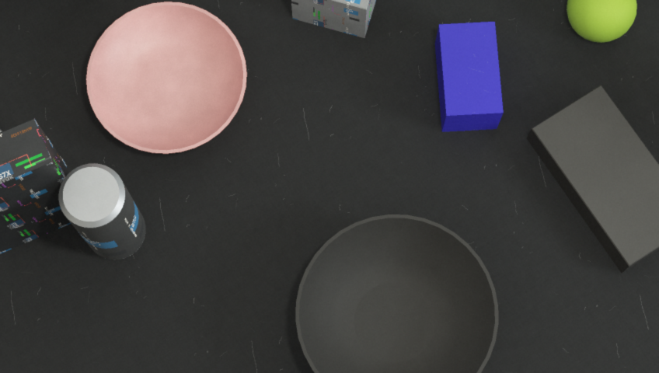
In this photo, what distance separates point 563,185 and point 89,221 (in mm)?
421

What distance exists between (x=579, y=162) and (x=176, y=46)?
0.380 m

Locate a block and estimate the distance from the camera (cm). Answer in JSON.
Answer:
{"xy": [468, 76], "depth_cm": 118.7}

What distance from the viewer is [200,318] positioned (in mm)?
1181

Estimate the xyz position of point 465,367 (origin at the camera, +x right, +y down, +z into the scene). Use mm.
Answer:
(115, 153, 1139)

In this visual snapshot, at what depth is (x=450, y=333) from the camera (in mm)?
1169

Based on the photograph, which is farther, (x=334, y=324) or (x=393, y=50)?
(x=393, y=50)

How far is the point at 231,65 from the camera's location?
1.223 metres

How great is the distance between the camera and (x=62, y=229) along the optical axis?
47.29 inches

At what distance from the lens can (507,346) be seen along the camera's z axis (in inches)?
46.24

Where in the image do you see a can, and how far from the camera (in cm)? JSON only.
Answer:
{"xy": [102, 210], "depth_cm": 106.8}

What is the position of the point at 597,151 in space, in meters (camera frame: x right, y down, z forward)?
(0.236, -0.030, 1.186)

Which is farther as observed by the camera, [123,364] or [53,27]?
[53,27]

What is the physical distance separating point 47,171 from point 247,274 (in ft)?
0.729

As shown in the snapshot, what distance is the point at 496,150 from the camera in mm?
1220

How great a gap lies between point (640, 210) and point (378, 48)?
0.280 meters

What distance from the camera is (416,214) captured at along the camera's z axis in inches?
47.43

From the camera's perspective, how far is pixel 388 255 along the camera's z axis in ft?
3.874
